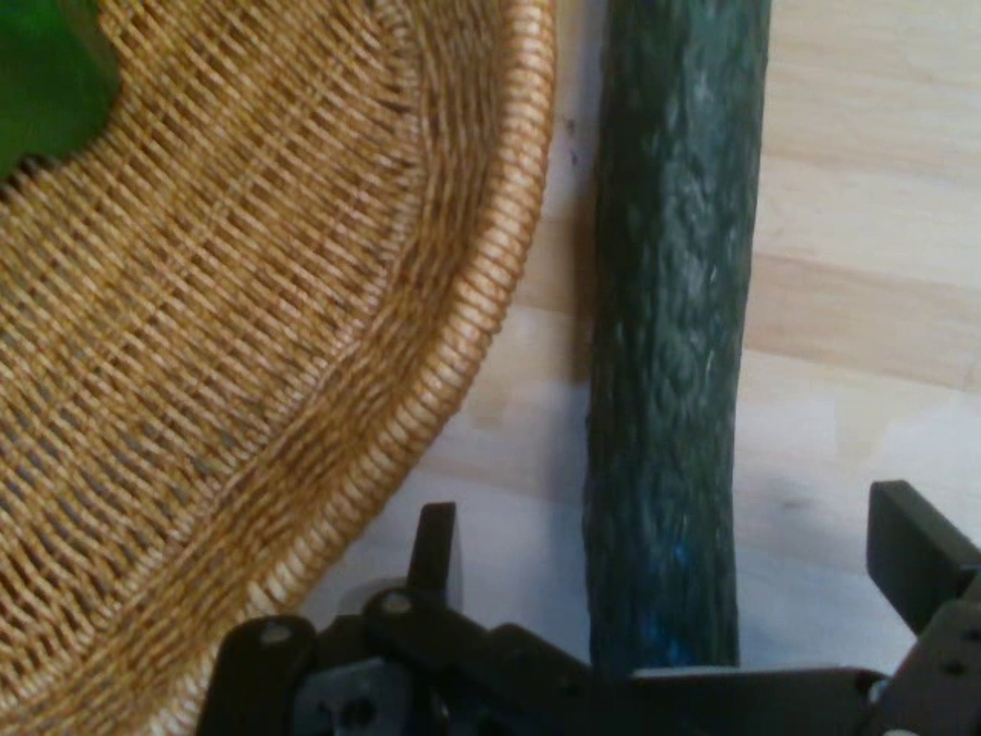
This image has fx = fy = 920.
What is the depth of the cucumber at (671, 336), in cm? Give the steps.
Physical size ≈ 3.2 cm
Endpoints: (596, 333), (741, 340)
Apparent size = √((741 - 596)² + (340 - 333)²) = 145 px
Distance = focal length · physical size / apparent size = 920 · 3.2 / 145 = 20.3 cm
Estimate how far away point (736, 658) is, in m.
0.205
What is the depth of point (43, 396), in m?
0.256
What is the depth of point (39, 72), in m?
0.220
